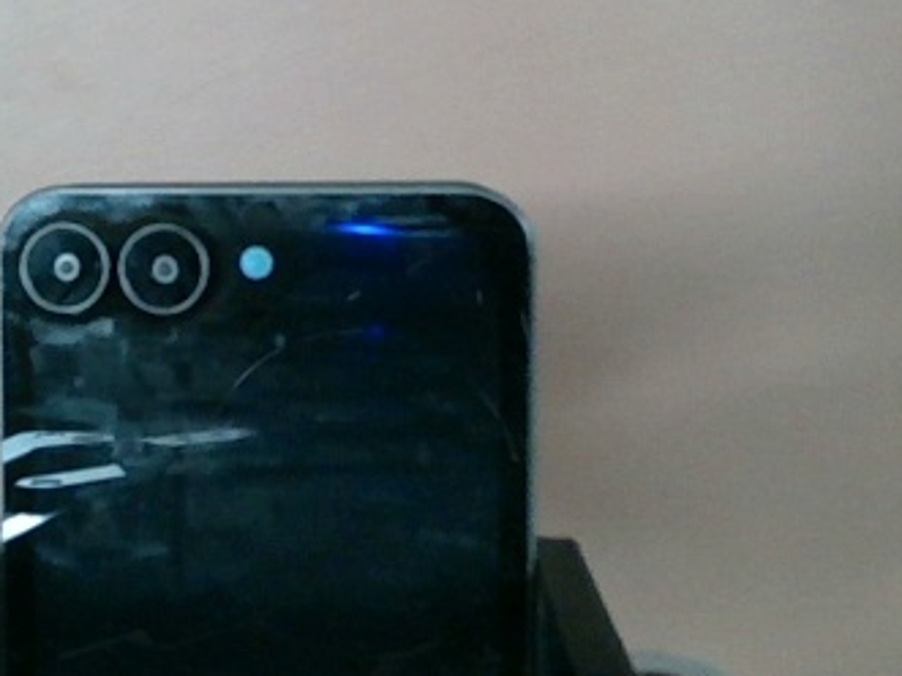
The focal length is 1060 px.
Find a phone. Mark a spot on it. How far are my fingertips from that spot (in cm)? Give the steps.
Where the fingertips would meet: pixel (278, 579), depth: about 16.4 cm
Phone: pixel (271, 530), depth: about 15.9 cm
Ahead = object depth - fingertip depth = 15.9 - 16.4 = -0.5 cm
Right of the fingertips: about -0.1 cm
Down from the fingertips: about -0.9 cm
Total distance = sqrt(ahead^2 + right^2 + down^2) = sqrt((-0.5)^2 + (-0.1)^2 + (-0.9)^2) = 1.0 cm
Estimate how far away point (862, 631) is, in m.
0.312
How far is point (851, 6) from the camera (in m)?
0.305
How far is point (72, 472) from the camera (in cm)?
15.9
